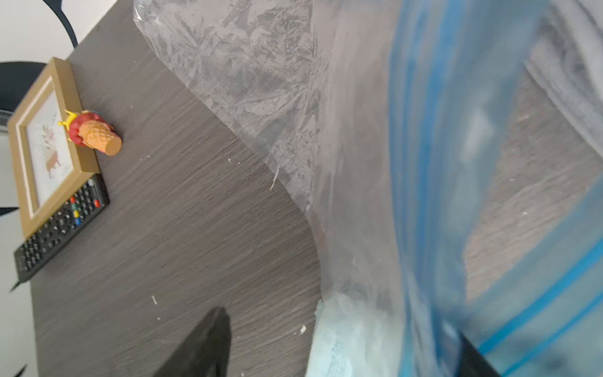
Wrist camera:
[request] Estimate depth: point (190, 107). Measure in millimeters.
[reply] ~312 mm
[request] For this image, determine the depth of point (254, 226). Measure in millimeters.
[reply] ~265 mm
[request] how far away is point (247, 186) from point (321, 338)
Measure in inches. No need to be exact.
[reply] ~5 in
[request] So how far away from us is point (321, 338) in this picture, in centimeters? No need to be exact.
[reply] ~21 cm
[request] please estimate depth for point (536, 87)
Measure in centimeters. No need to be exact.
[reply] ~16 cm
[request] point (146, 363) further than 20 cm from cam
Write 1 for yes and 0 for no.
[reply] 1
